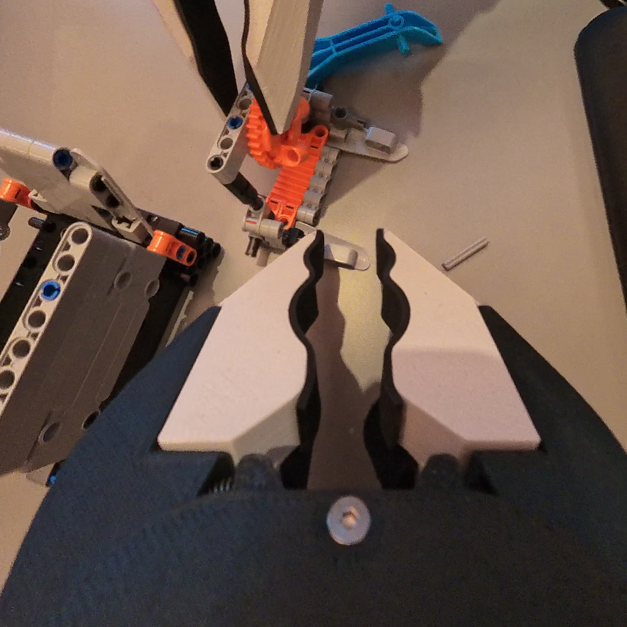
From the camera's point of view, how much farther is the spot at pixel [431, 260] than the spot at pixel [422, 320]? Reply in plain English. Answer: The depth of the spot at pixel [431, 260] exceeds that of the spot at pixel [422, 320] by 2.8 inches.
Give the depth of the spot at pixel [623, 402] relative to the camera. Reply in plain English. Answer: From the lens, the spot at pixel [623, 402] is about 5.6 inches away.
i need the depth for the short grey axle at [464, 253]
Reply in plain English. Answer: The camera depth at the short grey axle at [464, 253] is 6.0 inches.
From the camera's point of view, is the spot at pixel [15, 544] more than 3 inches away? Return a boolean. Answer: true
